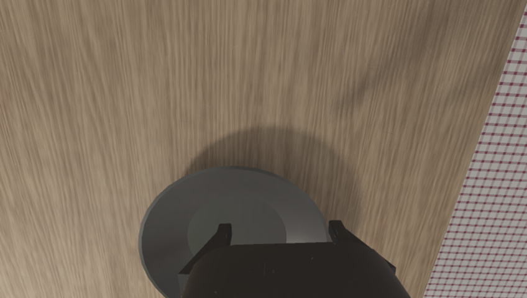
My fingers vs the plate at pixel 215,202: how far apart, left to right? Answer in a sentence. The left/right gap between the gripper fingers and the plate measures 5.5 cm left.
My fingers vs the spot at pixel 388,190: how far apart, left to right? Answer in a sentence. The left/right gap between the gripper fingers and the spot at pixel 388,190 measures 10.7 cm right.
My fingers vs the spot at pixel 319,10: how far apart, left to right? Answer in a sentence. The left/right gap between the gripper fingers and the spot at pixel 319,10 measures 3.0 cm right.
My fingers vs the spot at pixel 56,176: how far apart, left to right? Answer in a sentence. The left/right gap between the gripper fingers and the spot at pixel 56,176 measures 19.6 cm left.
